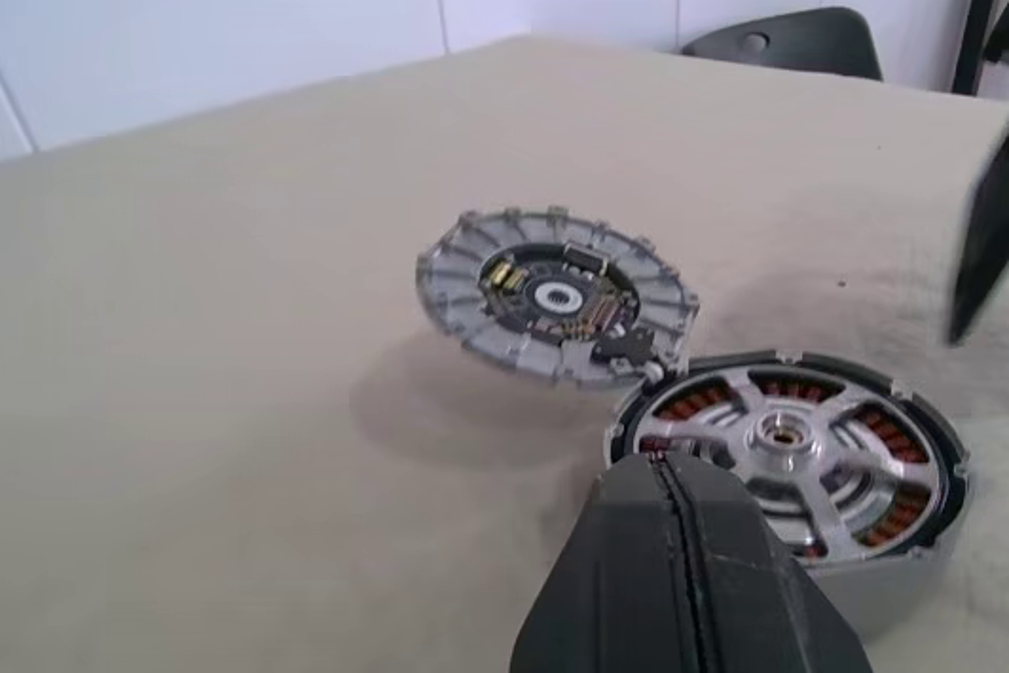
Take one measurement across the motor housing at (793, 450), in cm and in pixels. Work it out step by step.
True size ≈ 8.1 cm
Opposite edges: (677, 372), (951, 556)
Apparent size = √((951 − 677)² + (556 − 372)²) = 330 px
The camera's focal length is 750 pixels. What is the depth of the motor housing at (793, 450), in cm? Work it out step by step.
Depth = focal length × true size / apparent size = 750 × 8.1 / 330 = 18.4 cm
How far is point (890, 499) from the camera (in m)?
0.18
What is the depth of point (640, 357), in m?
0.21
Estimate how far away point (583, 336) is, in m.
0.21
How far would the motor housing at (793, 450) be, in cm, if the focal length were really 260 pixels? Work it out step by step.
Depth = focal length × true size / apparent size = 260 × 8.1 / 330 = 6.4 cm
